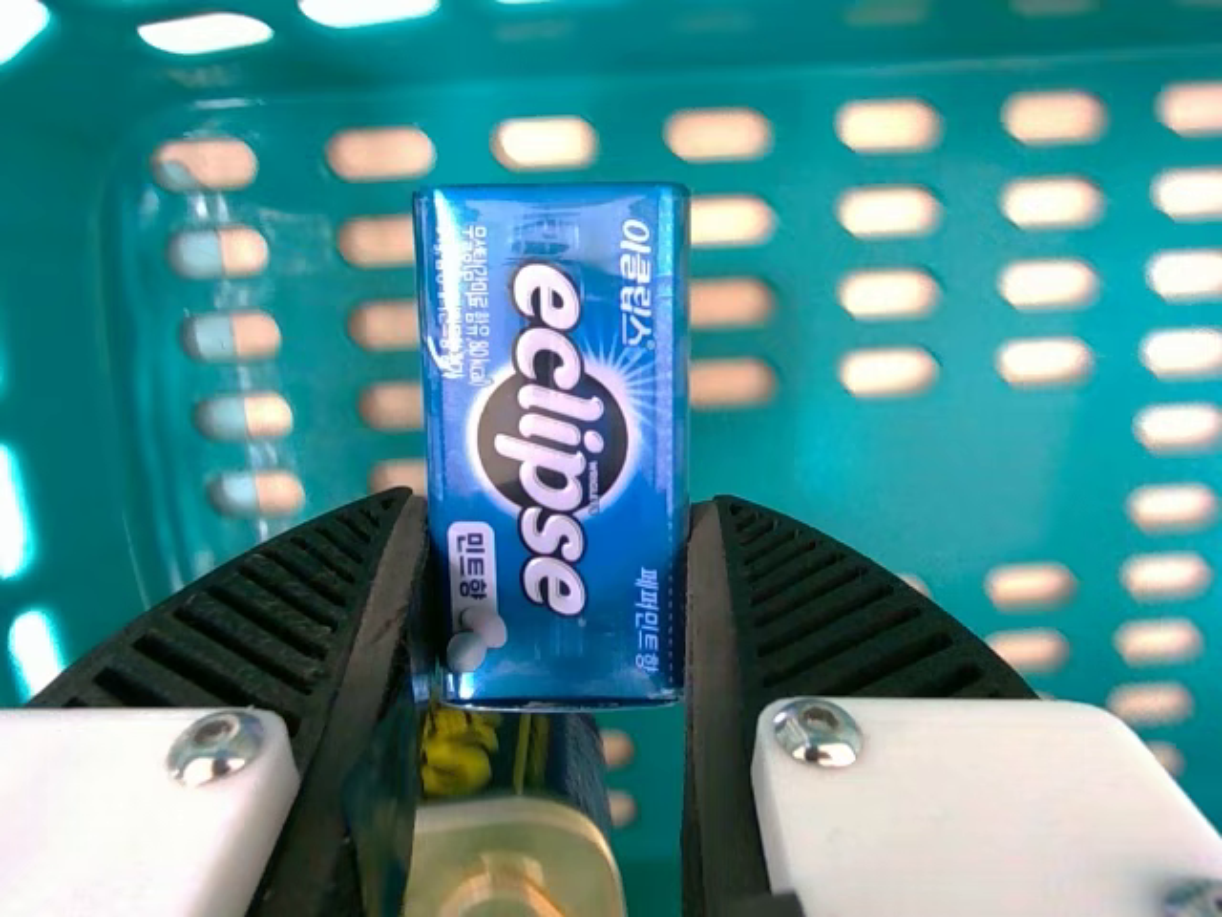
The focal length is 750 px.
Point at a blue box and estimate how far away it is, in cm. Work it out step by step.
Location: (554, 287)
Edges: (550, 187), (557, 706)
Size in the image = √((557 − 550)² + (706 − 187)²) = 519 px
Actual size ≈ 7.7 cm
Depth = focal length × actual size ÷ size in the image = 750 × 7.7 ÷ 519 = 11.1 cm
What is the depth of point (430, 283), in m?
0.105
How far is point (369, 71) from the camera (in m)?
0.148
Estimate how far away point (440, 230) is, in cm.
10.3
